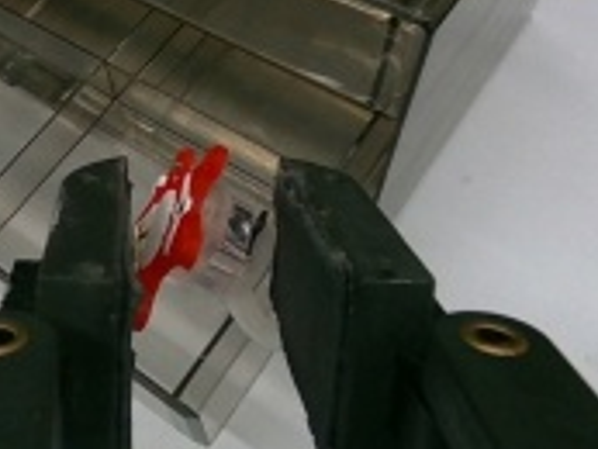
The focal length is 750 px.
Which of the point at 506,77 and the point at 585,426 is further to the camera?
the point at 506,77

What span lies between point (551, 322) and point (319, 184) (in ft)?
0.504

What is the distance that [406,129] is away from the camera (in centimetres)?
17.3

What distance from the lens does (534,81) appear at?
27.4 centimetres

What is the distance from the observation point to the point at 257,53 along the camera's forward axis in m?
0.176

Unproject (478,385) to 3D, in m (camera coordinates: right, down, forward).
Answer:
(0.014, 0.013, 0.068)

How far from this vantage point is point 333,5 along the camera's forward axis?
0.151 meters

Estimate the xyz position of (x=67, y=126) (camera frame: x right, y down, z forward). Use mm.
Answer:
(-80, -34, 250)

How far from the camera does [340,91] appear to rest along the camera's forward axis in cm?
17.0

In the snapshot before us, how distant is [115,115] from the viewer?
0.251 metres

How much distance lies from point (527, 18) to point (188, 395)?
0.198 metres

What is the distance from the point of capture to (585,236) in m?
0.245

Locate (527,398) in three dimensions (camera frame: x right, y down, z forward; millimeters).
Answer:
(18, 14, 66)

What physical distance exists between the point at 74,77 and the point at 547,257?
0.161 m

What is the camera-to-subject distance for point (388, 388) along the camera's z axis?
79 mm

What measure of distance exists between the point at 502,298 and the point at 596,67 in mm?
99

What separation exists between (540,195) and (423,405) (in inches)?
7.39

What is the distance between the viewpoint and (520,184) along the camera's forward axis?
0.253 metres
